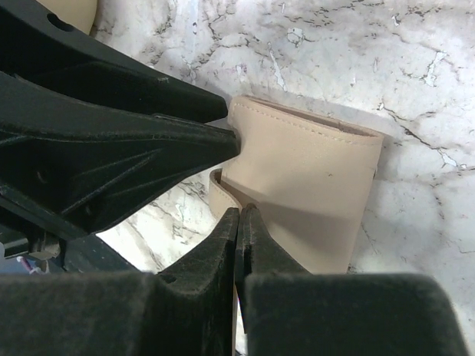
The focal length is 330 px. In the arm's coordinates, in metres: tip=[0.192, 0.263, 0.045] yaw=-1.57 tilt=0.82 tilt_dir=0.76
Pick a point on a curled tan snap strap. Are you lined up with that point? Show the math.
Curled tan snap strap: at (299, 172)
Spot straight below the gripper: (261, 204)
Offset right in the image ≈ 0.019 m
Offset up in the image ≈ 0.019 m
Image right, in the arm's axes = (cos(yaw), sin(yaw)) = (cos(-1.57), sin(-1.57)) = (0.001, -1.000)
Image up, in the arm's axes = (-sin(yaw), cos(yaw)) = (1.000, 0.001)
Move = offset right × image right + offset up × image up = 0.019 × (0.001, -1.000) + 0.019 × (1.000, 0.001) = (0.019, -0.019) m
Target = tip + move = (0.192, 0.263) + (0.019, -0.019) = (0.211, 0.244) m
Length of the move = √(0.019² + (-0.019)²) = 0.027 m
Lined up (within 0.02 m)? 0.027 ≥ 0.02, so no
